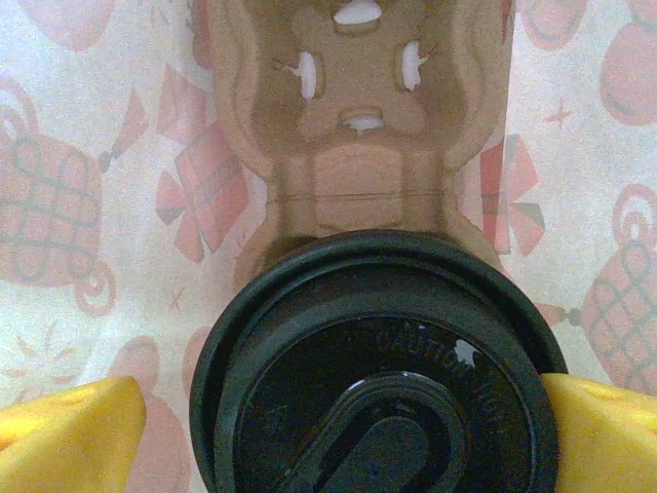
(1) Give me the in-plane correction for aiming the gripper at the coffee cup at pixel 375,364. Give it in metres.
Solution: right: 0.008 m, then up: 0.016 m
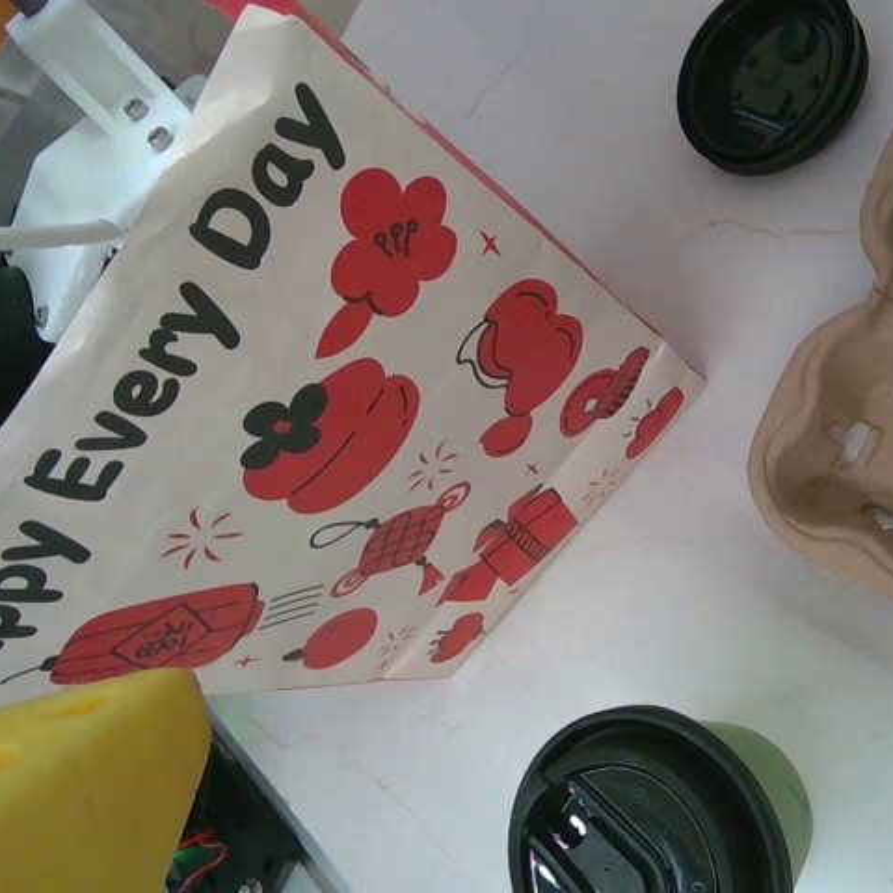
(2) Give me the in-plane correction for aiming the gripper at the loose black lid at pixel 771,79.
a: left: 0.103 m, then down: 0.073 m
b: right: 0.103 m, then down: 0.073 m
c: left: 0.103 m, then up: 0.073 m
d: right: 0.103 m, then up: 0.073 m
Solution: d
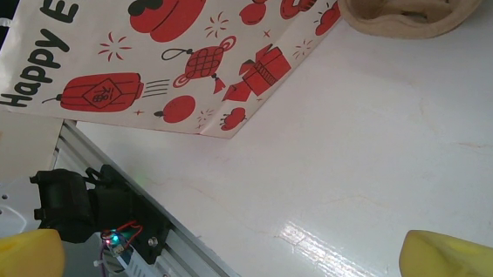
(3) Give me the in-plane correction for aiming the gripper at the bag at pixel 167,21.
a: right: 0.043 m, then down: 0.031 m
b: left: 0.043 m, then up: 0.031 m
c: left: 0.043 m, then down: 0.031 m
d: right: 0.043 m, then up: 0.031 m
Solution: b
